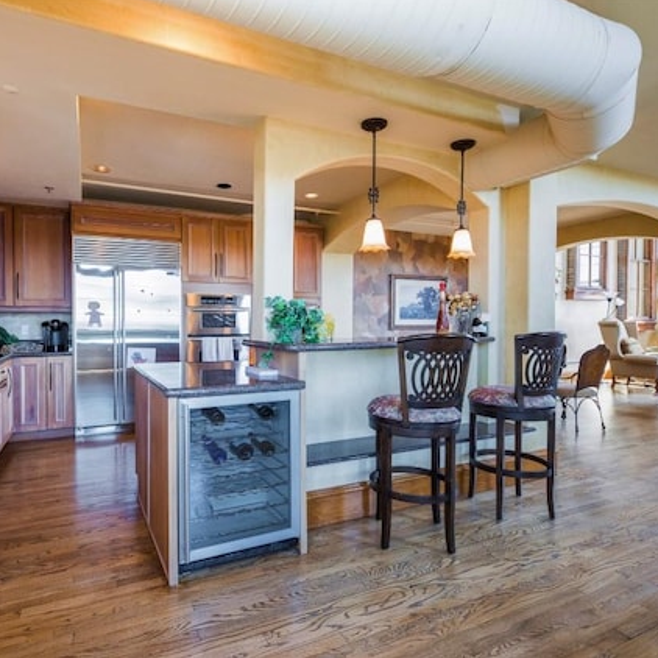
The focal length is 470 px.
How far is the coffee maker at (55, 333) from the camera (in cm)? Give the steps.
Opposite edges: (55, 319), (55, 352)
Actual size ≈ 35.2 cm
Apparent size = 352 − 319 = 33 px
Depth = focal length × actual size / apparent size = 470 × 35.2 / 33 = 501.3 cm
